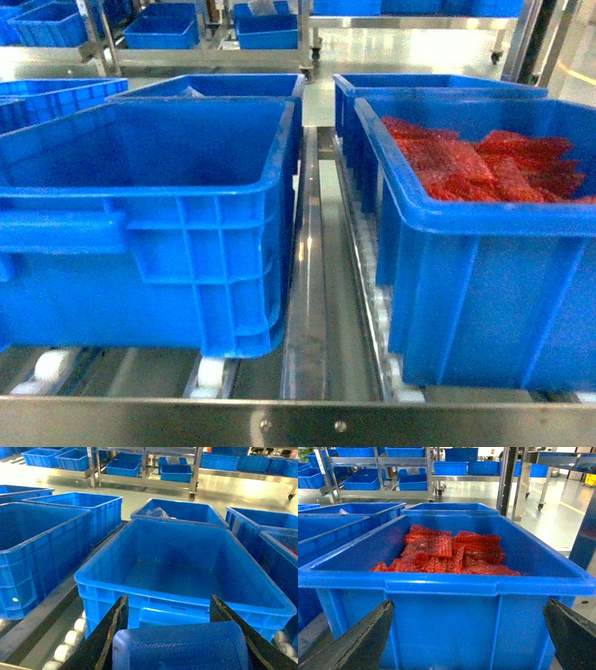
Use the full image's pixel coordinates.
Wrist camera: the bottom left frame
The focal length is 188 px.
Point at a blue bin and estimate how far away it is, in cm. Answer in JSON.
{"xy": [98, 572], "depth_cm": 35.2}
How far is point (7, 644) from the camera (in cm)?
33.4
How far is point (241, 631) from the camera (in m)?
0.067
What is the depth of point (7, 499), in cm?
86.1
